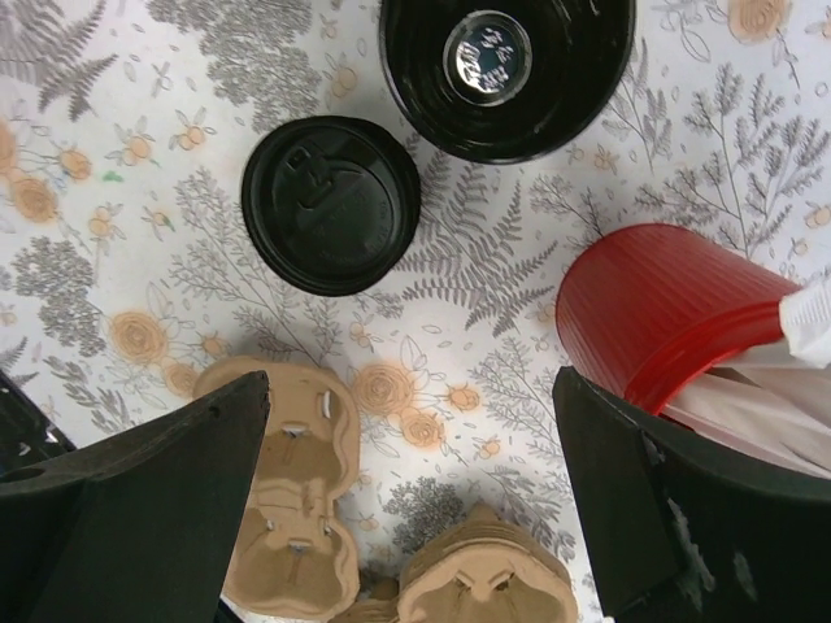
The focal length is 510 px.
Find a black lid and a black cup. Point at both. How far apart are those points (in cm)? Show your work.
Black lid: at (330, 182), depth ≈ 26.6 cm
Black cup: at (500, 81), depth ≈ 26.5 cm
Difference across the image ≈ 10.3 cm
Depth difference = 26.6 − 26.5 = 0.1 cm
Distance = √(difference across the image² + depth difference²) = √(10.3² + 0.1²) = 10.3 cm
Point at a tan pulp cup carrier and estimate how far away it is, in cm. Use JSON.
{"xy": [483, 571], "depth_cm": 37.5}
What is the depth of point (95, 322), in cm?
34.8
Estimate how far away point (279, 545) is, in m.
0.407
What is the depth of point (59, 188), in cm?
31.5
